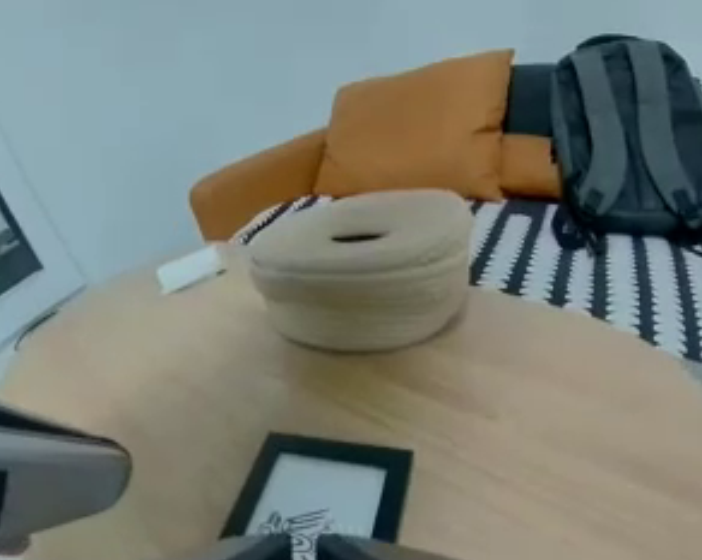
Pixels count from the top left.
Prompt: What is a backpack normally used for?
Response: It is used for carrying belongings on your back.

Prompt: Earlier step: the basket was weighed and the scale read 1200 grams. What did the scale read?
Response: 1200 grams

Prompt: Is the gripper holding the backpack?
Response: No

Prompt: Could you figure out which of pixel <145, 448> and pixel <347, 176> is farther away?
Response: Pixel <347, 176>.

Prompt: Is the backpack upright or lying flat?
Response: Upright on the sofa

